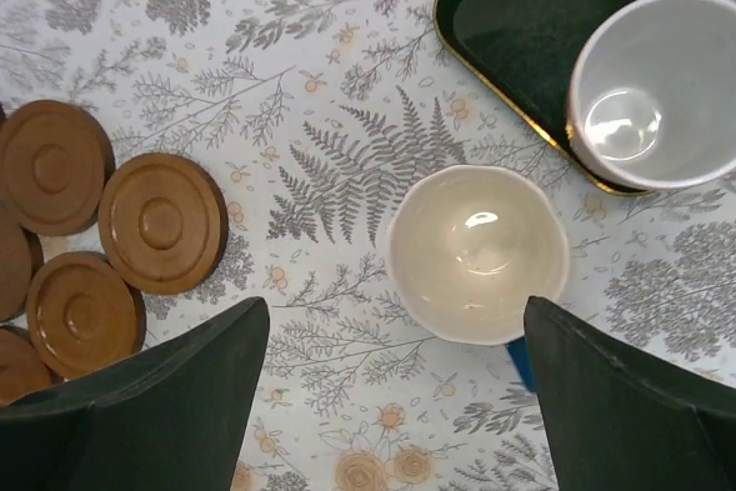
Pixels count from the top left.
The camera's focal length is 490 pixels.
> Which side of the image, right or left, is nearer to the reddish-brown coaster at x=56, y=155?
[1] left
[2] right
1
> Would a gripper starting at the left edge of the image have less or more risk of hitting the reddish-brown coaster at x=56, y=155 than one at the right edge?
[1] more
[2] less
1
